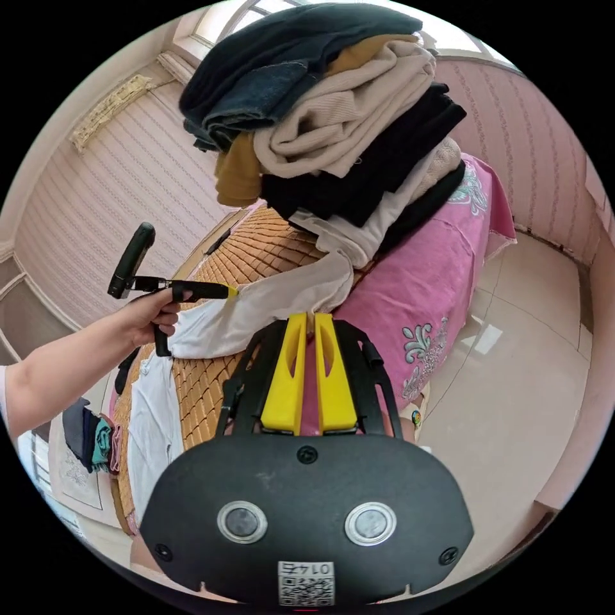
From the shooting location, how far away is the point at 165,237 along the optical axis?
1.400 m

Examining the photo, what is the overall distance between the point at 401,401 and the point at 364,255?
17.4 cm

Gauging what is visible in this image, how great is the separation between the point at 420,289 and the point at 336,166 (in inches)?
5.99

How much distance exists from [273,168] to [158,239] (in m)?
2.010

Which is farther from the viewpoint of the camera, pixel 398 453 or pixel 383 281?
pixel 383 281

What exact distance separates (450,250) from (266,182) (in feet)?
0.768

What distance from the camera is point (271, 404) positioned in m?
0.064

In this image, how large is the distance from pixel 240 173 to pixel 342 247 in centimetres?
13.7

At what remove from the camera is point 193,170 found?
47.80 inches

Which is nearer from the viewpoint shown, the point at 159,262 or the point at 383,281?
the point at 383,281

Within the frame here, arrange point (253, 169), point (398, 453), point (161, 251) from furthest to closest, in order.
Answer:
1. point (161, 251)
2. point (253, 169)
3. point (398, 453)

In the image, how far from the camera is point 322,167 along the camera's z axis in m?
0.129

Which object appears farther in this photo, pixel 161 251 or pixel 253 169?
pixel 161 251

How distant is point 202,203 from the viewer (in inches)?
56.89

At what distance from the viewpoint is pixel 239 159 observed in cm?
11.1

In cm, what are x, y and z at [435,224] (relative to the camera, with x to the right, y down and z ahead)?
(17.7, -12.2, 18.9)

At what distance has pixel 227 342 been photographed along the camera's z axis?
279 millimetres

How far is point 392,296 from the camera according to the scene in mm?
178

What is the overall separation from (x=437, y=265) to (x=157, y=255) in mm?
2160

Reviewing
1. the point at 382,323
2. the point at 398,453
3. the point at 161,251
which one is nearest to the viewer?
the point at 398,453

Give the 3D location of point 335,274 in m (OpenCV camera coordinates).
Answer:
(0.036, -0.048, 0.211)

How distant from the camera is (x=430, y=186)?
0.611ft

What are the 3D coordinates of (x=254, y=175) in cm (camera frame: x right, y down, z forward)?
(-4.4, -12.2, 12.9)
